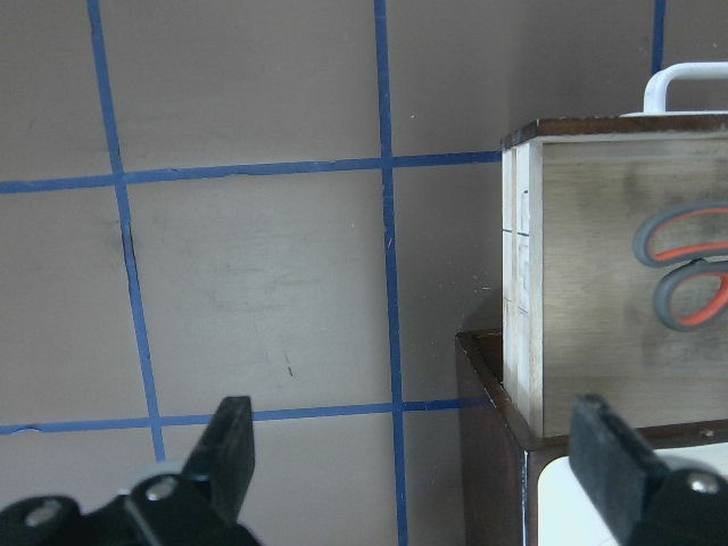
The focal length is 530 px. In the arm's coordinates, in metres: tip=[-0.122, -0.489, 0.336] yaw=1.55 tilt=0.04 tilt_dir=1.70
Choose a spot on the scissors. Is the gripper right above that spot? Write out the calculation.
Scissors: pixel (694, 255)
Where the gripper would land: (379, 241)
Error right in the image ≈ 0.218 m
Error up in the image ≈ 0.004 m
Image right, in the arm's axes = (cos(yaw), sin(yaw)) = (cos(1.55), sin(1.55)) = (0.021, 1.000)
Image up, in the arm's axes = (-sin(yaw), cos(yaw)) = (-1.000, 0.021)
Move = error right × image right + error up × image up = 0.218 × (0.021, 1.000) + 0.004 × (-1.000, 0.021) = (0.001, 0.218) m
Goal = tip + move = (-0.122, -0.489) + (0.001, 0.218) = (-0.121, -0.271) m
Distance to move = √(0.001² + 0.218²) = 0.218 m
Lined up (within 0.02 m)? 0.218 ≥ 0.02, so no
